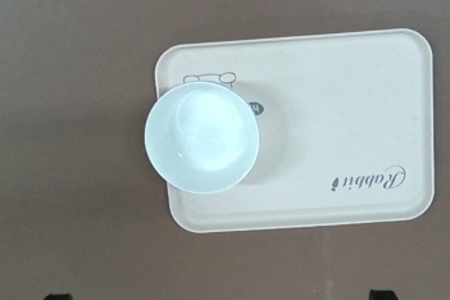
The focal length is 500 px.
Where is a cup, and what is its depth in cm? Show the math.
Pixel: (201, 139)
Edge pixels: (145, 138), (258, 138)
Span in pixels = 258 - 145 = 113 px
Real span ≈ 11.8 cm
Depth = focal length * real span / span in pixels = 500 * 11.8 / 113 = 52.2 cm
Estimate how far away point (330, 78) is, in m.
0.554
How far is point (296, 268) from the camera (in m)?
0.597
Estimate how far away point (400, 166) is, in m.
0.570
